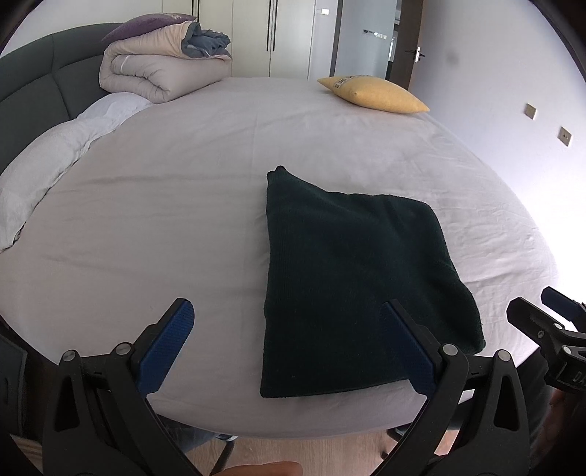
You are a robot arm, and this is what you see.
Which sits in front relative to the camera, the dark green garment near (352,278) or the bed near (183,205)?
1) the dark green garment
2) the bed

1) the dark green garment

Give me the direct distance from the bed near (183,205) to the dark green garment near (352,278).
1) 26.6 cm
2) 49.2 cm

1) 26.6 cm

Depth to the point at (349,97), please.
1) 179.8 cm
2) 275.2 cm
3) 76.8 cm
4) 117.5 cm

3) 76.8 cm

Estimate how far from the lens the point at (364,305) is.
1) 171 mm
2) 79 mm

1) 171 mm

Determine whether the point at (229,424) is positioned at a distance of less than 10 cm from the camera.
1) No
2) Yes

1) No

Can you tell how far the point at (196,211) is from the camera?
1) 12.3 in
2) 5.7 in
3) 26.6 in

1) 12.3 in

